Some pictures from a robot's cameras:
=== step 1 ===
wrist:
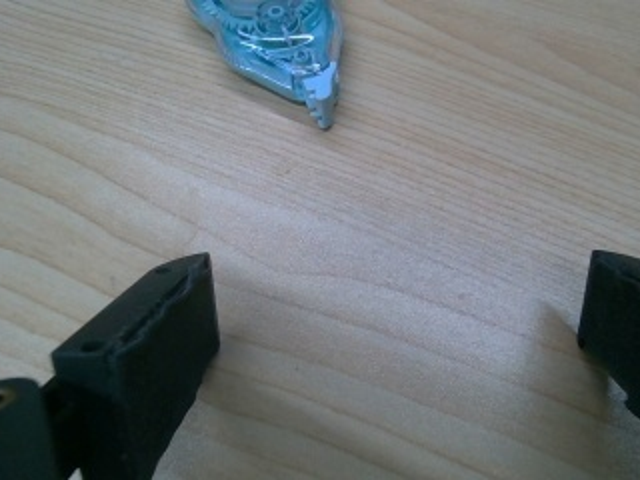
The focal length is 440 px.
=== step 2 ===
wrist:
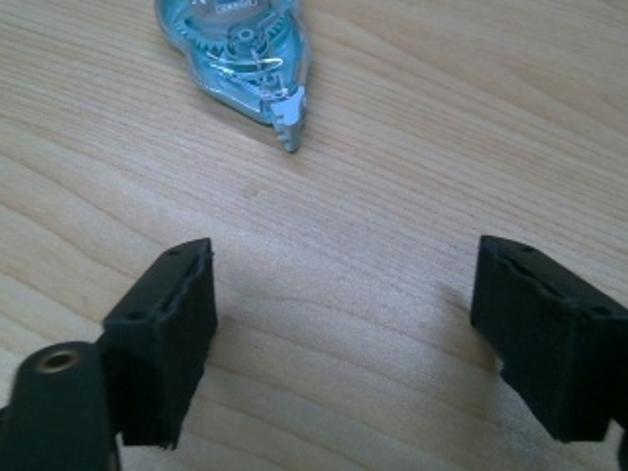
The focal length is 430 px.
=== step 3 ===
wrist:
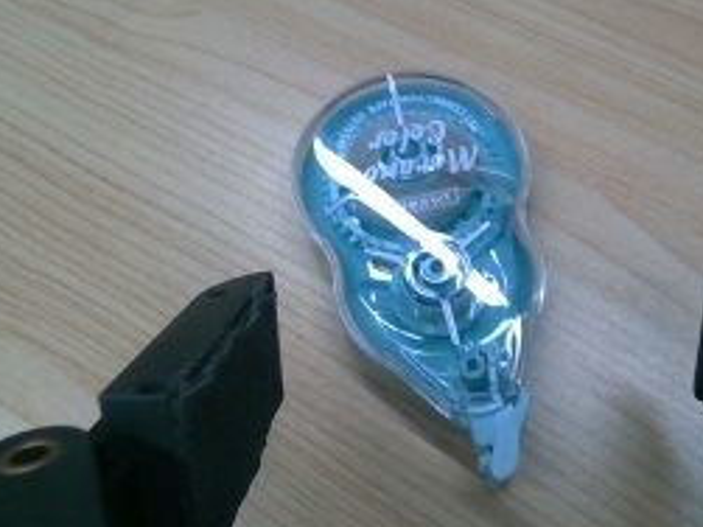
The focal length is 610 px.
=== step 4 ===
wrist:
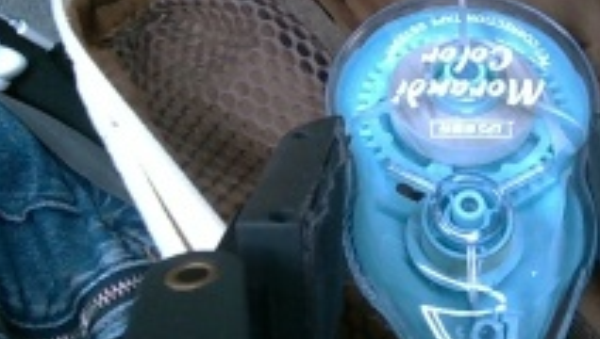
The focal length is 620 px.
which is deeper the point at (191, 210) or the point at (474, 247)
point at (191, 210)
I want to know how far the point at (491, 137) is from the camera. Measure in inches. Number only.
3.5
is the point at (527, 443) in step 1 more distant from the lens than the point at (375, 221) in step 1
No
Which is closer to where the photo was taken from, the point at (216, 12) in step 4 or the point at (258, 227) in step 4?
point at (258, 227) in step 4
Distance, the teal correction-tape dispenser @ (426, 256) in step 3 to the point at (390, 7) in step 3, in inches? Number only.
3.6
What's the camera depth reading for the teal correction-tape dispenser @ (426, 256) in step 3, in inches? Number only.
4.8
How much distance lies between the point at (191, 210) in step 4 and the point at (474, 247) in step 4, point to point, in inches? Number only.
2.0
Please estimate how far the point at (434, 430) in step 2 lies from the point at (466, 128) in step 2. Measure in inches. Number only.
3.7
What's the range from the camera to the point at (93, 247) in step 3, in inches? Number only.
6.0
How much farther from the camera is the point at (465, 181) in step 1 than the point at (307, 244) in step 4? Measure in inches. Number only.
2.0
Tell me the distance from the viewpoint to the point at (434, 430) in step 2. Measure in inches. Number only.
3.9
